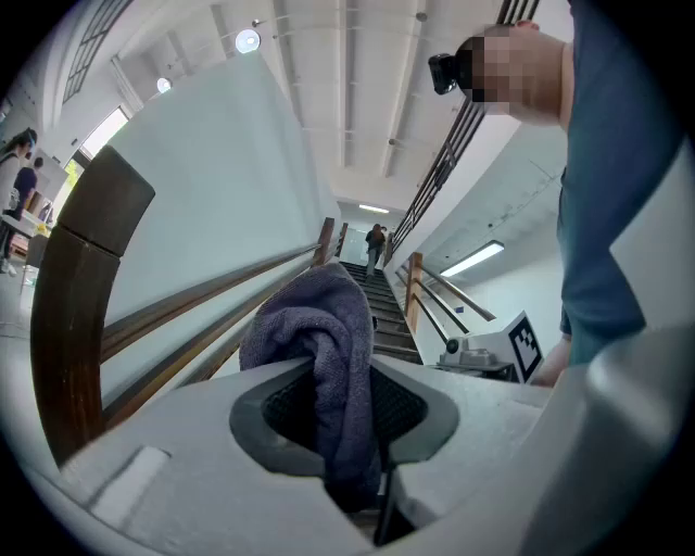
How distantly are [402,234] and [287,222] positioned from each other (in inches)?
122.18

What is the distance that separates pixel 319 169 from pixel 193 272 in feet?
5.262

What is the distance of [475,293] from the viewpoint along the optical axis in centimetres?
248.1

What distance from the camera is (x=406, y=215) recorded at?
3.509m

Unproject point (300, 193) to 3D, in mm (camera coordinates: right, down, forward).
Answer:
(-397, -711, 1293)

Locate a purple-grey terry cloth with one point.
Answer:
(324,345)

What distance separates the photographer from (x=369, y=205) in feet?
17.619

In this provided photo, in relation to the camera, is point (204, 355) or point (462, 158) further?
point (462, 158)

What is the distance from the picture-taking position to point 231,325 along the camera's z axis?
2.140 feet

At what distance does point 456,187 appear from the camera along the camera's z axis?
1.311 meters

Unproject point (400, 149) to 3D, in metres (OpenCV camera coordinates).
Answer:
(1.639, -3.910, 4.160)

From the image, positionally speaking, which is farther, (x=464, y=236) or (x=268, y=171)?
(x=464, y=236)

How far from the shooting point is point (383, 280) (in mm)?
3489

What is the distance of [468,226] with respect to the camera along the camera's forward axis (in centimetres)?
176.7

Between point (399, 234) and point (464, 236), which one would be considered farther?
point (399, 234)

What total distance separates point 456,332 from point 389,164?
17.442 ft

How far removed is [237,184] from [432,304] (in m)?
3.862

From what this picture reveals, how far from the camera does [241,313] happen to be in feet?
2.357
